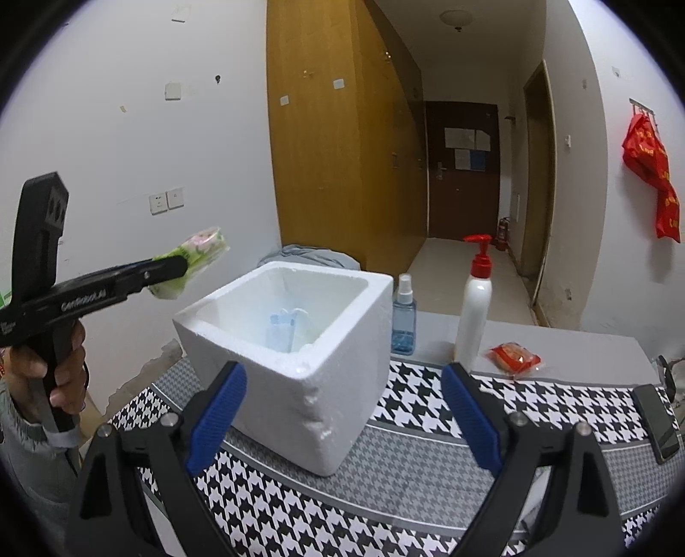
Q: Can you measure the spot at (302, 489) to the spot at (315, 69), in centimetres?
A: 169.4 centimeters
Q: How far is the spot at (305, 142) away from the spot at (222, 180), in centimetres?
A: 51.6 centimeters
Q: How far does the camera sit from the spot at (222, 180), in centimetres?
A: 116.3 centimeters
Q: distance from camera to the spot at (305, 142), in centimetres?
A: 131.9 centimeters
Q: What's the distance to the spot at (433, 300) from the camera position, in centimetres?
A: 208.0 centimeters
Q: Taking depth into account, what's the distance between the spot at (145, 408) and the spot at (397, 191), in centimetres?
A: 208.0 centimeters
